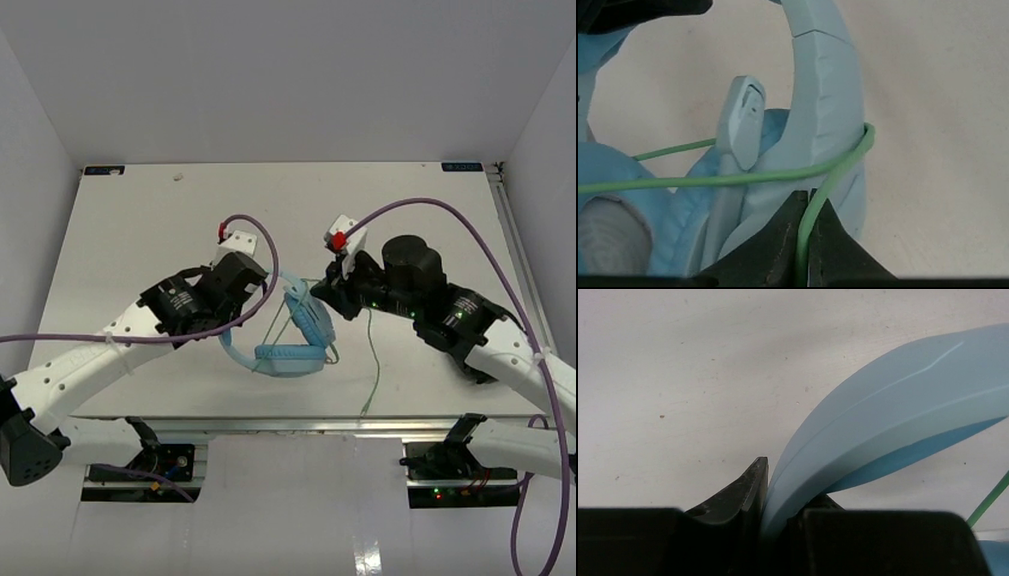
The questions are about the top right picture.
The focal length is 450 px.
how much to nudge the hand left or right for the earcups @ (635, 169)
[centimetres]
left: 8.9

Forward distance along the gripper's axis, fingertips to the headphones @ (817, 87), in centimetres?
4.2

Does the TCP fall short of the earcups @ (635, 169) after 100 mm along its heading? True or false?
false

